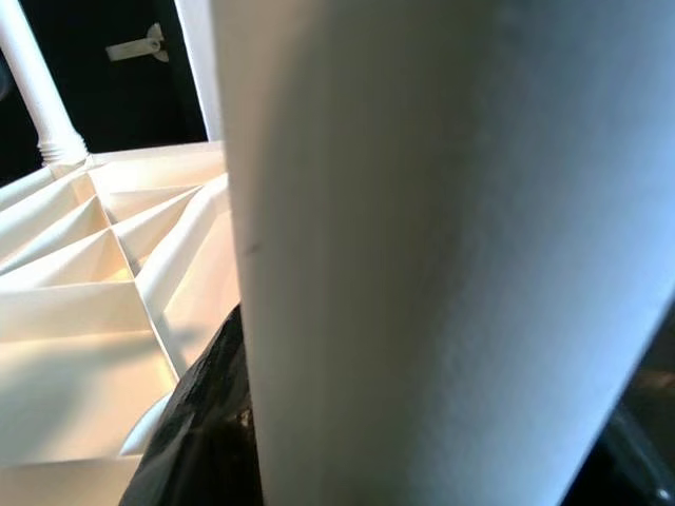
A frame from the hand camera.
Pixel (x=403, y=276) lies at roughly 5 centimetres from the camera.
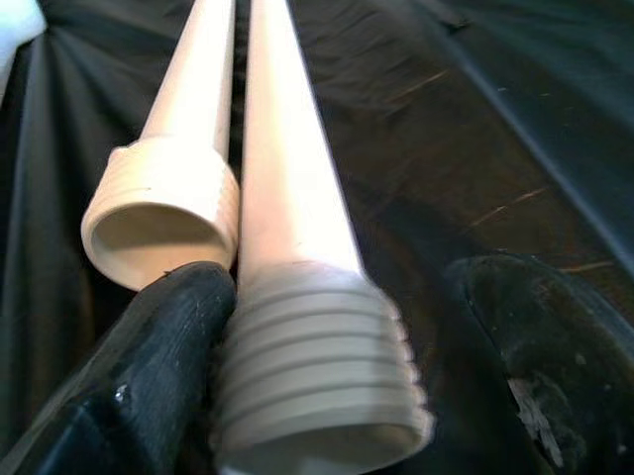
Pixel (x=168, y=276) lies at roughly 9 centimetres from the camera.
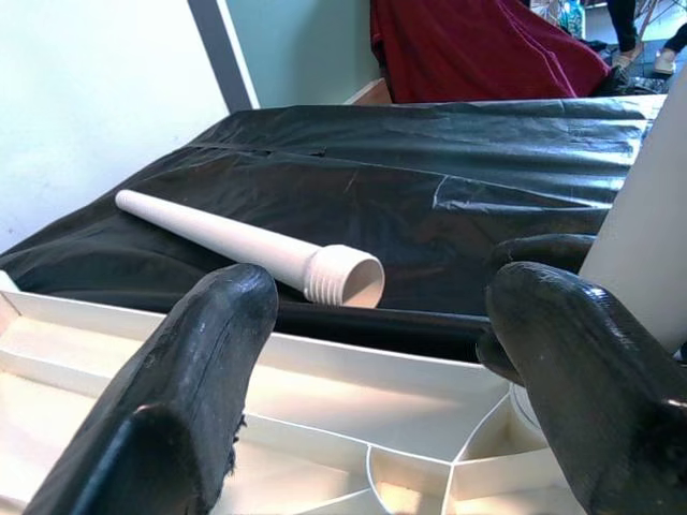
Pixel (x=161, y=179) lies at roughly 68 centimetres from the camera.
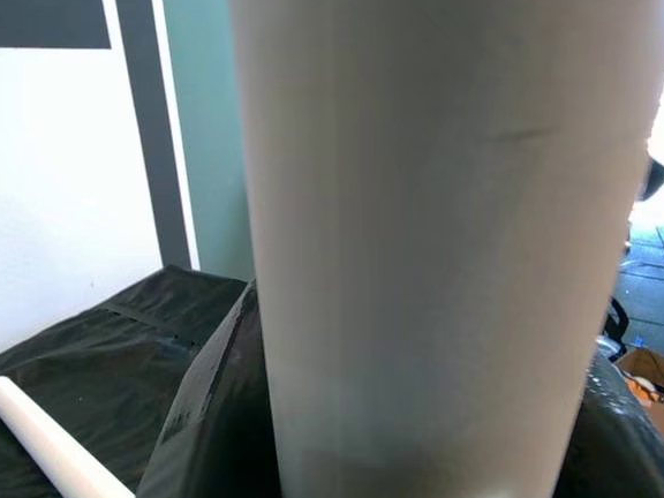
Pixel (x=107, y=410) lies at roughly 53 centimetres from the camera.
